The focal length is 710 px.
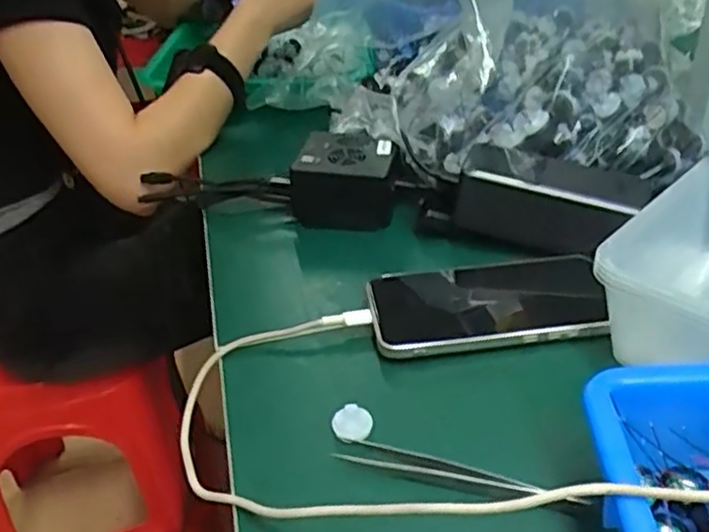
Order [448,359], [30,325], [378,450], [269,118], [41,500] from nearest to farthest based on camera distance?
1. [378,450]
2. [448,359]
3. [269,118]
4. [30,325]
5. [41,500]

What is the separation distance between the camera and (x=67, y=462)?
1.337 meters

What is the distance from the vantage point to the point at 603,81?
55.9 centimetres

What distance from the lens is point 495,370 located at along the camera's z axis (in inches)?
16.94

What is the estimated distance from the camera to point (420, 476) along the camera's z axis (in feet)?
1.148

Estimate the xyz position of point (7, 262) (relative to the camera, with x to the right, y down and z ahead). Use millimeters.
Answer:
(-371, -3, 768)

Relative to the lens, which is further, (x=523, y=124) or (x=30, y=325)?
(x=30, y=325)

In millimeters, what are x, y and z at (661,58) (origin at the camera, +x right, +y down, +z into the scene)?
(260, -176, 595)

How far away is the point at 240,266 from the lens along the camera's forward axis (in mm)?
562

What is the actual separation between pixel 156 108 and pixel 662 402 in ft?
1.696

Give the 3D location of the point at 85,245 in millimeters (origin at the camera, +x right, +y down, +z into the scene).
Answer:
(-270, -20, 719)

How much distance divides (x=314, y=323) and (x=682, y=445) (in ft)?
0.734

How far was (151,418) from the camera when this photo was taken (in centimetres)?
92.6

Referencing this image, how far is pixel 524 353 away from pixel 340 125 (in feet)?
0.917

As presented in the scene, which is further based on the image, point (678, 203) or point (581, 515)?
point (678, 203)

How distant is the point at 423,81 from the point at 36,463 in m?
1.127

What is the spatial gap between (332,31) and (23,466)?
1.054 m

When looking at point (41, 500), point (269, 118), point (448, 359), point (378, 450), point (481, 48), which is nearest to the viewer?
point (378, 450)

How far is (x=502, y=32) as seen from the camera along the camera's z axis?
1.984ft

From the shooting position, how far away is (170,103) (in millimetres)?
659

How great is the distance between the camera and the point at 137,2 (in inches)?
38.48

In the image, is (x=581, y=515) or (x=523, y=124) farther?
(x=523, y=124)

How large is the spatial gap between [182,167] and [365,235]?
0.220 metres
